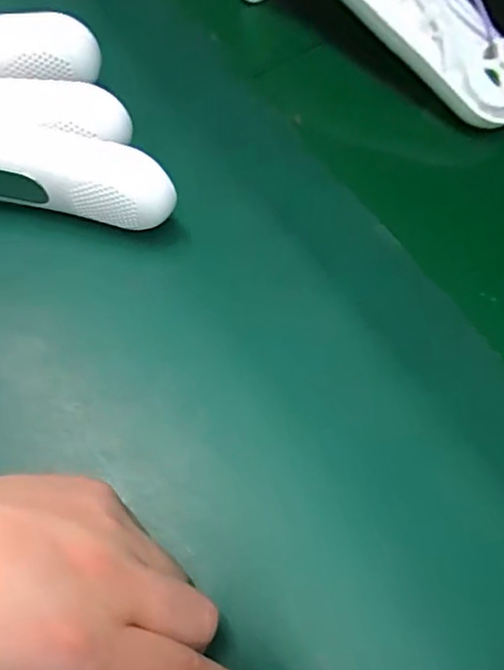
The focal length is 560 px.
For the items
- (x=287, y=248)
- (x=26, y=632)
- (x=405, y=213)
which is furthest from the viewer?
(x=405, y=213)

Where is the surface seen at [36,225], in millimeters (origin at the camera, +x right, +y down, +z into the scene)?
(-129, -64, 335)

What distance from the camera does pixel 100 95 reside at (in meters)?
0.32

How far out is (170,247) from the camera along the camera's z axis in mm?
341

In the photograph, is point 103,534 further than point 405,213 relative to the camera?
No

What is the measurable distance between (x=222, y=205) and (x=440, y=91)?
0.478ft

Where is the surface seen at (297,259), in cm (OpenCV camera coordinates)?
(2.5, -4.3, 35.3)

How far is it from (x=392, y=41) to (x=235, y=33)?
0.11 metres

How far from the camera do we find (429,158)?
420mm

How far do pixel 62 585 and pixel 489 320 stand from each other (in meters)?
0.38

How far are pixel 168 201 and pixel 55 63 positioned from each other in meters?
0.12

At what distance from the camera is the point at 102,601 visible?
6.92 inches

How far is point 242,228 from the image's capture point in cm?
35.7

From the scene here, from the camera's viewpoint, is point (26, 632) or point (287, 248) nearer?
point (26, 632)

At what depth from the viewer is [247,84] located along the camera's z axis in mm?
401

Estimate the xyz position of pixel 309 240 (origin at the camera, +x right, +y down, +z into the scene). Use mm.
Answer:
(32, -54, 359)

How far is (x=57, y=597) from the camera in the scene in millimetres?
171

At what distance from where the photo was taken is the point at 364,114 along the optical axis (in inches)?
16.10

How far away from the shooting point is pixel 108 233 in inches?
13.27

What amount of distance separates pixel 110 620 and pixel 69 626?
1.4 cm

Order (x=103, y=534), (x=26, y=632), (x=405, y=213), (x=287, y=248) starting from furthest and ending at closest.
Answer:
1. (x=405, y=213)
2. (x=287, y=248)
3. (x=103, y=534)
4. (x=26, y=632)

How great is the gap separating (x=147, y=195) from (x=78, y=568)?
0.644 ft
